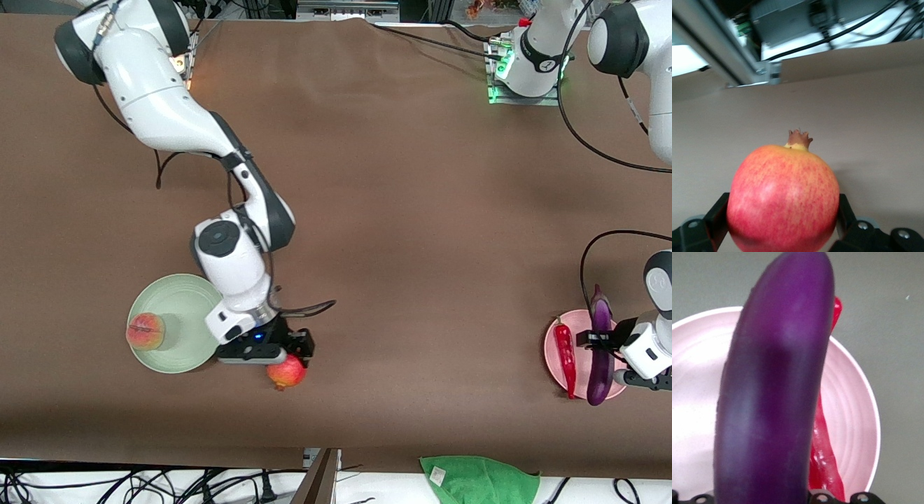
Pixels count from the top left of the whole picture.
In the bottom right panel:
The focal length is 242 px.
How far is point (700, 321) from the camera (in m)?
0.160
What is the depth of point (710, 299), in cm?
18.0
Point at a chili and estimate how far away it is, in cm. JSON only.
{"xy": [825, 453], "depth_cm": 16.7}
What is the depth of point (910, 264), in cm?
20.4
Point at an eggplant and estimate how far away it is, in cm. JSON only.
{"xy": [769, 397], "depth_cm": 7.0}
